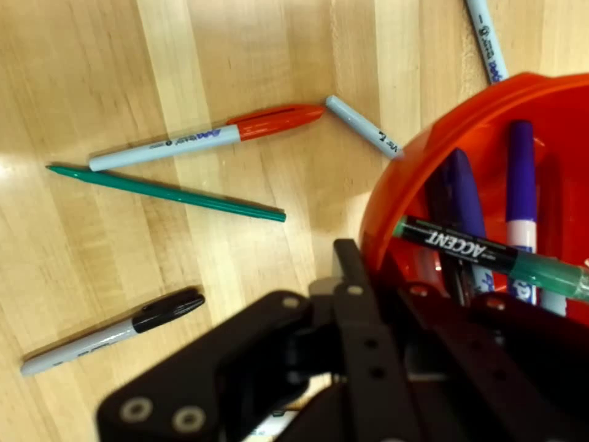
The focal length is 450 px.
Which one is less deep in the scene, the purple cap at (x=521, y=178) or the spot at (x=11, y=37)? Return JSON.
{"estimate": "purple cap at (x=521, y=178)"}
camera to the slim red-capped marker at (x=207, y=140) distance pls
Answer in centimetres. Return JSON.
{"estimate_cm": 26.6}
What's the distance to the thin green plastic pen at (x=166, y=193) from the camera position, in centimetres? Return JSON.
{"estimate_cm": 27.8}
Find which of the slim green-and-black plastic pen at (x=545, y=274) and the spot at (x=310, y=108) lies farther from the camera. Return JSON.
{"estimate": "spot at (x=310, y=108)"}
